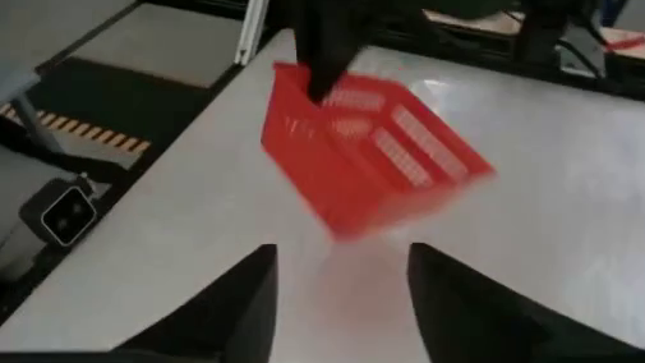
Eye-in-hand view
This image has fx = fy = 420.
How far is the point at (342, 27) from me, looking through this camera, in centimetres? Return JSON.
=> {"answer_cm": 25.3}
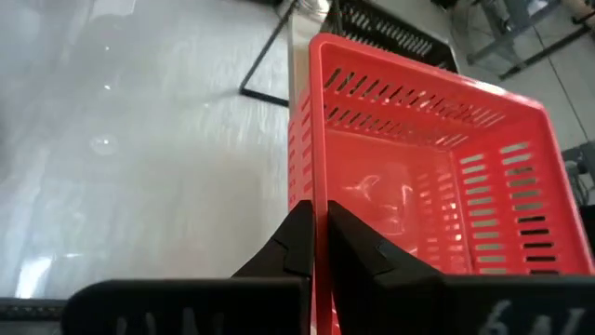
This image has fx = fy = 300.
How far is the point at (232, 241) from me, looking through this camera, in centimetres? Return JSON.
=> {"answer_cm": 33.5}
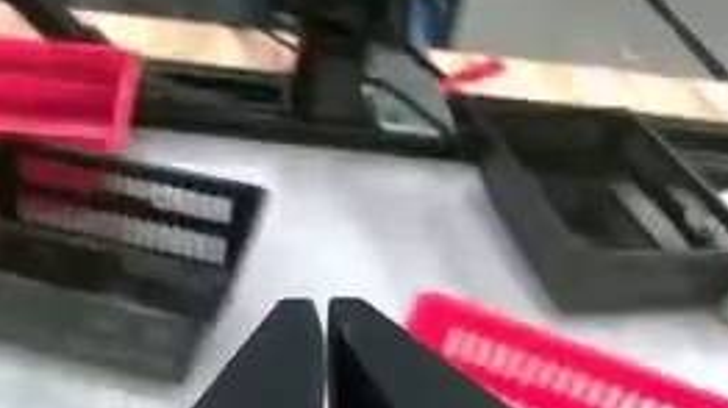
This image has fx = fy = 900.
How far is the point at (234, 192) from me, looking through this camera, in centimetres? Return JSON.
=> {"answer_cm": 46.5}
